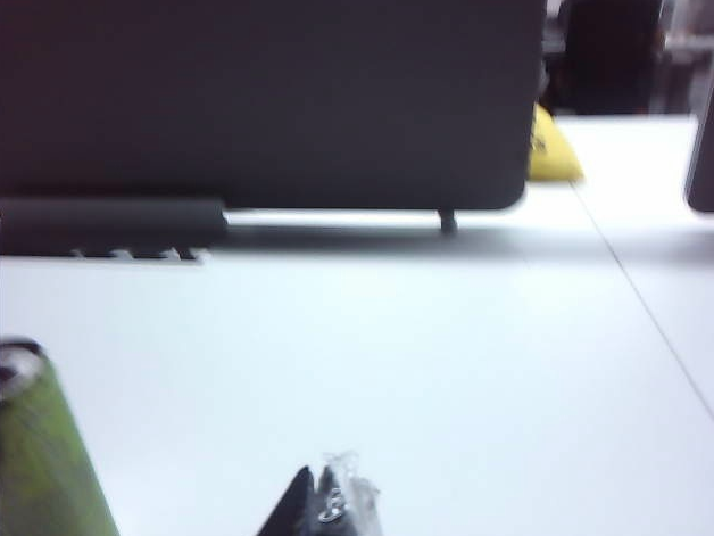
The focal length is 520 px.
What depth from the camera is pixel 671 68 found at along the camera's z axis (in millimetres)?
3134

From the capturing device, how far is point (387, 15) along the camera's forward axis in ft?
1.95

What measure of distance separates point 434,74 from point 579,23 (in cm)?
289.1

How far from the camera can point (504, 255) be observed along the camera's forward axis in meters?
0.65

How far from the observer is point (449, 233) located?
717mm

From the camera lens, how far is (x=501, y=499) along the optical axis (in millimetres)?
330

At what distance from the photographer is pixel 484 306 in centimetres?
54.0

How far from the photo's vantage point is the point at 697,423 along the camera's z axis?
37.7 cm

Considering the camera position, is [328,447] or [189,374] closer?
[328,447]

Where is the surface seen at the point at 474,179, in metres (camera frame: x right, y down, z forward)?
(0.152, -0.114, 0.664)

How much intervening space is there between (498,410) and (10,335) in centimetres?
49.1

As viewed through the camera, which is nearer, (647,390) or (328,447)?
(328,447)

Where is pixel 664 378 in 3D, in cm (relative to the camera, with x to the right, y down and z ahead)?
(25.3, 9.1, 42.4)

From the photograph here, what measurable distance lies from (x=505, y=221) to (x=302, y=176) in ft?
0.97

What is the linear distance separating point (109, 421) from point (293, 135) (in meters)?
0.41

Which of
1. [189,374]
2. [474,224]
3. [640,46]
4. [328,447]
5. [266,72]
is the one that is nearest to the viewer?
[328,447]

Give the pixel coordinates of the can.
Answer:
[41, 453]

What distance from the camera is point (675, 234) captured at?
672 mm
